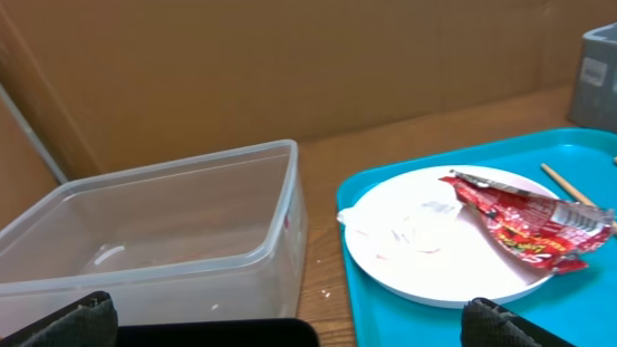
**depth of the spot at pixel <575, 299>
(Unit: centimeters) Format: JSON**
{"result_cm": 26.2}

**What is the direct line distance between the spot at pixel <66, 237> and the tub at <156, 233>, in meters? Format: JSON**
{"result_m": 0.105}

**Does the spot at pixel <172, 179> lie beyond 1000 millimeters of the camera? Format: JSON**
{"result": false}

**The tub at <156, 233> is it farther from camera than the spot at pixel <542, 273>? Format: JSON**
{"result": true}

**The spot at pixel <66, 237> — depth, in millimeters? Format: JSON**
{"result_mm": 425}

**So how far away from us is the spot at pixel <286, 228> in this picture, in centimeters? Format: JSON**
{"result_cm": 28.7}

